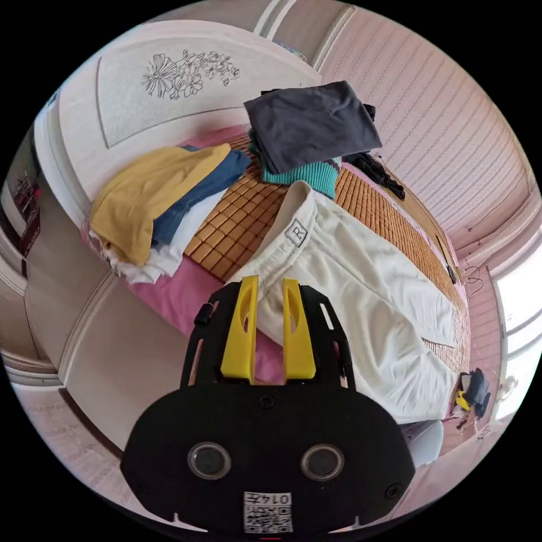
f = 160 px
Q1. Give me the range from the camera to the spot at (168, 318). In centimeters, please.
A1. The depth is 24.3 cm.

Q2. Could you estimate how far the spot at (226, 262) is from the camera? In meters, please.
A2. I'd say 0.285 m.

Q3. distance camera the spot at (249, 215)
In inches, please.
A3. 13.6 in, roughly.

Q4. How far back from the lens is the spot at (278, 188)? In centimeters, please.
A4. 42.6 cm.

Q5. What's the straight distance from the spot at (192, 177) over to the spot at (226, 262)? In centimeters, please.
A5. approx 17.0 cm

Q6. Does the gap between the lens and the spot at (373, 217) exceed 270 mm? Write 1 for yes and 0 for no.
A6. 1

